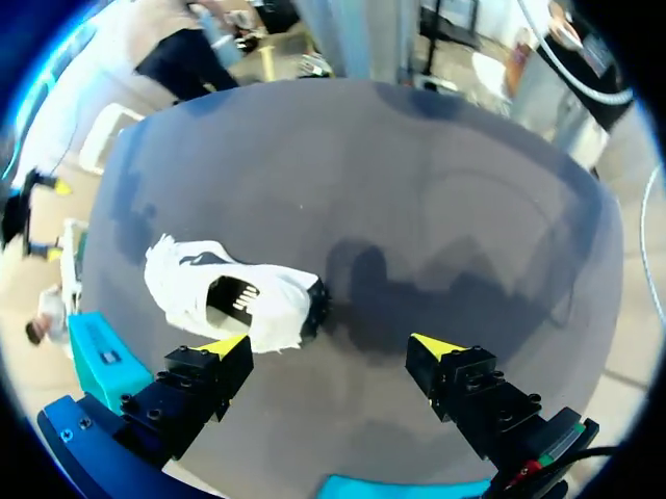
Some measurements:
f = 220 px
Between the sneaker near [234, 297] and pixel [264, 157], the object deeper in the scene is pixel [264, 157].
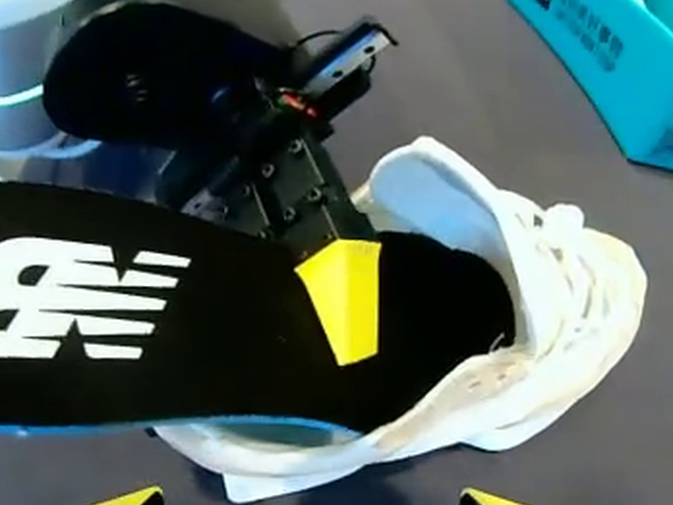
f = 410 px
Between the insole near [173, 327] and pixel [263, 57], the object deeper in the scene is pixel [263, 57].
